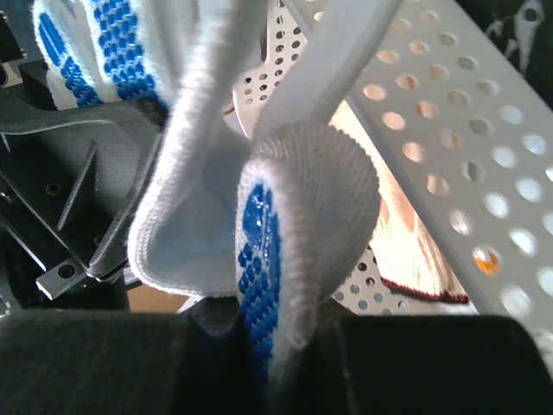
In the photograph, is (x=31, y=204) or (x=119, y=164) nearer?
(x=119, y=164)

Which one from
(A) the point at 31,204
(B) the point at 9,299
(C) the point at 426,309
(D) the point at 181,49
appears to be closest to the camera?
(D) the point at 181,49

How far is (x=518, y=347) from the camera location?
0.031m

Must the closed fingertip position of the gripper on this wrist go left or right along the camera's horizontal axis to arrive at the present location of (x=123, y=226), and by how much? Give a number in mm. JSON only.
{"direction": "left", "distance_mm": 53}

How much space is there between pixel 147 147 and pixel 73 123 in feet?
0.113

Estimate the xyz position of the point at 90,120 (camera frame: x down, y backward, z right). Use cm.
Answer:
(-2.8, -10.5, -5.9)

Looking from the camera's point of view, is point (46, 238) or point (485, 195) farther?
point (46, 238)

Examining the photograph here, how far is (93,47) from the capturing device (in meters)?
0.098

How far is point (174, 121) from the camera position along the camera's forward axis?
0.076m

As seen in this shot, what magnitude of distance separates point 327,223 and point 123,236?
0.286 feet

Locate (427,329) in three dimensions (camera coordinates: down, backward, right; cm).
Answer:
(1.1, -3.2, 1.4)

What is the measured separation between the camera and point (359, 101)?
0.413ft

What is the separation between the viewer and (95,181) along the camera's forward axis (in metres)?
0.127

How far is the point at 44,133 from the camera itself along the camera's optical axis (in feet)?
0.437

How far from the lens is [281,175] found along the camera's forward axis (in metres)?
0.064

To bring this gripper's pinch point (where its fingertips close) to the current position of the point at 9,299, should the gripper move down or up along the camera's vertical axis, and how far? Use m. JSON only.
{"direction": "down", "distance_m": 0.034}

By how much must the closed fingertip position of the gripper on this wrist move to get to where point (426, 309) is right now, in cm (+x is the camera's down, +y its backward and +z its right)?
(5.3, -9.8, 11.2)

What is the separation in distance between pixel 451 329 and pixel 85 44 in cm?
11.7

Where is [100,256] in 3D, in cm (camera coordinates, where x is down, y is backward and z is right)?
(1.7, -12.9, -6.7)

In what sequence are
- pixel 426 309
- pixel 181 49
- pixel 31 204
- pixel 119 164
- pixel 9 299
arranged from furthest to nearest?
pixel 426 309, pixel 9 299, pixel 31 204, pixel 119 164, pixel 181 49

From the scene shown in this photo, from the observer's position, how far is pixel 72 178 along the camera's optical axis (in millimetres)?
140

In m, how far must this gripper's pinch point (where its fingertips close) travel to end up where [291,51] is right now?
0.205

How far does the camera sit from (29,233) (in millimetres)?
147

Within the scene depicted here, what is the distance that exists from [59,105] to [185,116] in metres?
0.087

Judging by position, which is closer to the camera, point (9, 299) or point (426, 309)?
point (9, 299)

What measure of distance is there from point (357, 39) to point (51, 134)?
0.118 m

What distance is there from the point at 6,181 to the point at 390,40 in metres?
0.170
